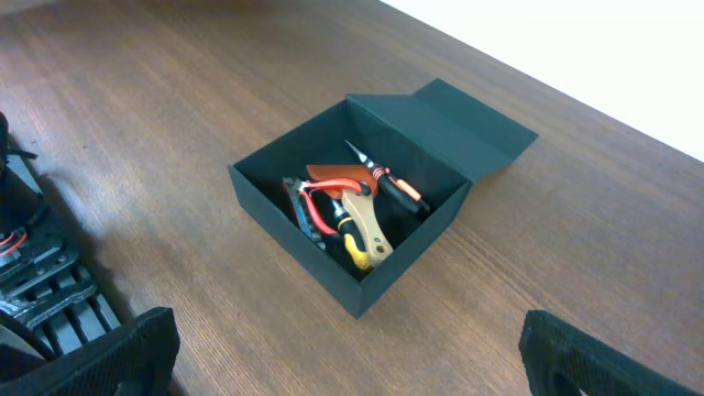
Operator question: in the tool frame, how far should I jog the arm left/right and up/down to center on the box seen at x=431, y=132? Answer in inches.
right 4.1 in and down 1.7 in
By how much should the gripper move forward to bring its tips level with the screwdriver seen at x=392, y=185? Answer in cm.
about 33.4 cm
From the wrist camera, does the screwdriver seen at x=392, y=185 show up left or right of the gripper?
right
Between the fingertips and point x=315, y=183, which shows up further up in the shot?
point x=315, y=183
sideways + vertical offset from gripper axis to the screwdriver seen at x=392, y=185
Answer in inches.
right 2.0 in and down 3.9 in
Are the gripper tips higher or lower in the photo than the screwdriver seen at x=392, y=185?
lower
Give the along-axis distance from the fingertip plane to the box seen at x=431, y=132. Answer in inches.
about 14.9 in
